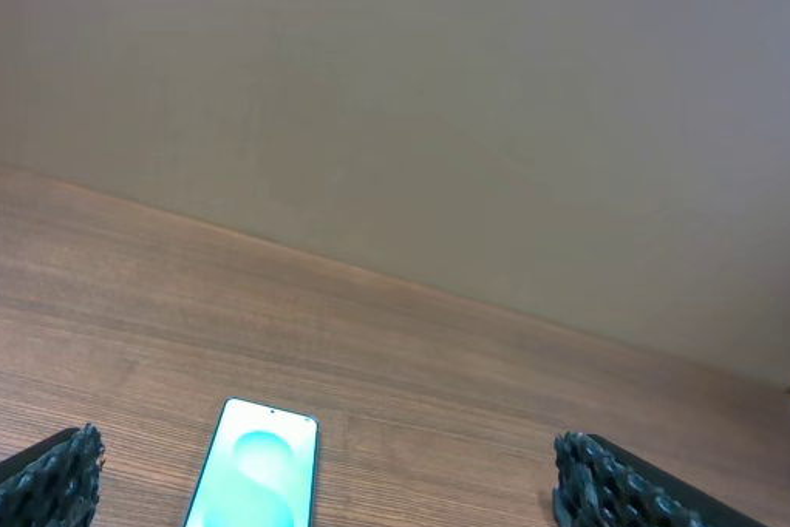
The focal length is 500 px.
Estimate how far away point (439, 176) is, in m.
0.601
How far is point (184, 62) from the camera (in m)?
0.541
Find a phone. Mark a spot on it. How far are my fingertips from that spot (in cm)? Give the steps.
Where the fingertips would meet: at (333, 457), depth ≈ 9.5 cm
Phone: at (249, 518), depth ≈ 27.8 cm
Ahead = object depth - fingertip depth = 27.8 - 9.5 = 18.3 cm
Right of the fingertips ≈ -4.8 cm
Down from the fingertips ≈ 10.0 cm
Total distance = √(ahead² + right² + down²) = √(18.3² + (-4.8)² + 10.0²) = 21.4 cm
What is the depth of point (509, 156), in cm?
59.1
